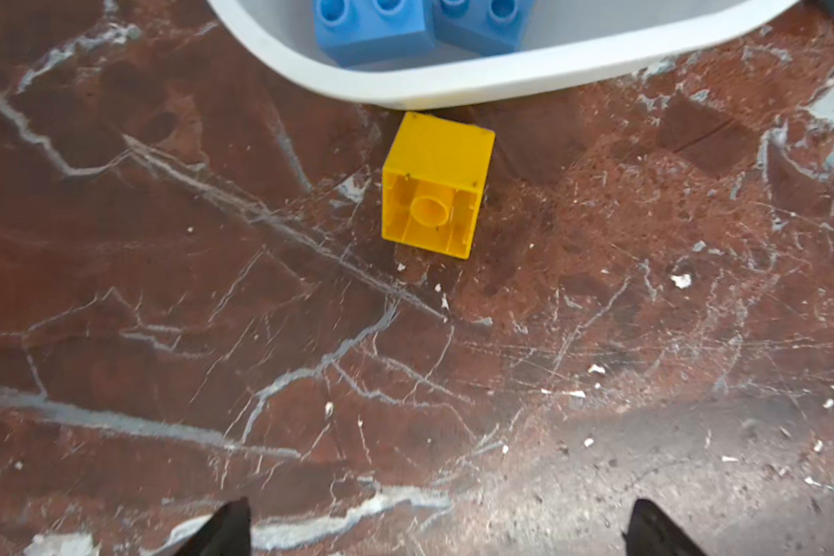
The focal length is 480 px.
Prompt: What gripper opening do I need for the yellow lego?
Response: 0.032 metres.

